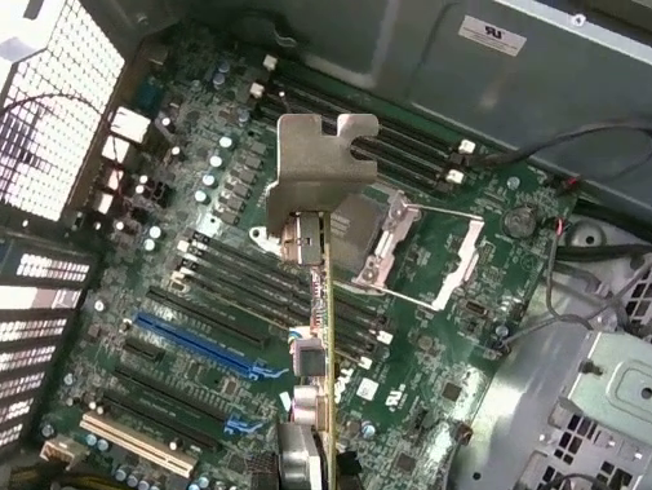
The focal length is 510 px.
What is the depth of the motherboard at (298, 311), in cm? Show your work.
Actual size ≈ 28.6 cm
Edges: (108, 234), (487, 387)
Size in the image = √((487 - 108)² + (387 - 234)²) = 409 px
Depth = focal length · actual size / size in the image = 510 · 28.6 / 409 = 35.7 cm
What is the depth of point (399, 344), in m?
0.35
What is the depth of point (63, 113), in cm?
28.7
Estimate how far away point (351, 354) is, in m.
0.35
